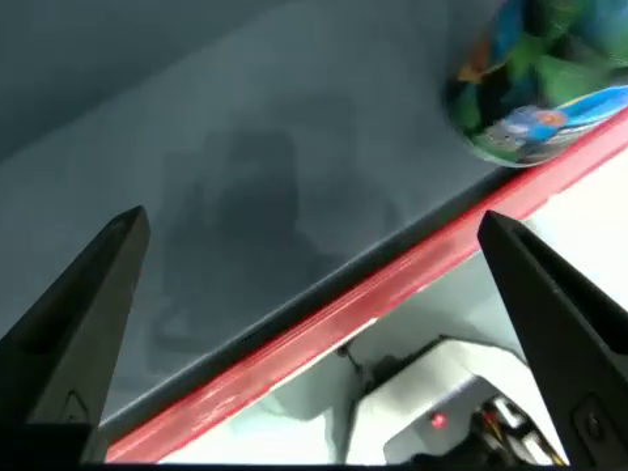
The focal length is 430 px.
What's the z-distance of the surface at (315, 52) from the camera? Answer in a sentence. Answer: The estimated depth of the surface at (315, 52) from the camera is 23.2 cm.
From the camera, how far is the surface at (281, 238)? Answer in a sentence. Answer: Measured from the camera, the surface at (281, 238) is 20.6 cm away.
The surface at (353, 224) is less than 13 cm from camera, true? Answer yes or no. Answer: No.
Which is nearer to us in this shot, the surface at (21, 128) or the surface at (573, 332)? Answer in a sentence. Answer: In the depth comparison of the surface at (21, 128) and the surface at (573, 332), the closer one is the surface at (573, 332).
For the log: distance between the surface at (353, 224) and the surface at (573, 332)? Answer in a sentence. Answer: Between the surface at (353, 224) and the surface at (573, 332), the distance is 12.8 cm.
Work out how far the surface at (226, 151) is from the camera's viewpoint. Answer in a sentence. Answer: The estimated depth of the surface at (226, 151) from the camera is 21.6 cm.
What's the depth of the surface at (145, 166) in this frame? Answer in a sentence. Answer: The surface at (145, 166) has a depth from the camera of 21.3 cm.
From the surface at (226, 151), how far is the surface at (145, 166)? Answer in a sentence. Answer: In the real scene, the surface at (226, 151) and the surface at (145, 166) are separated by 4.2 cm, point to point.
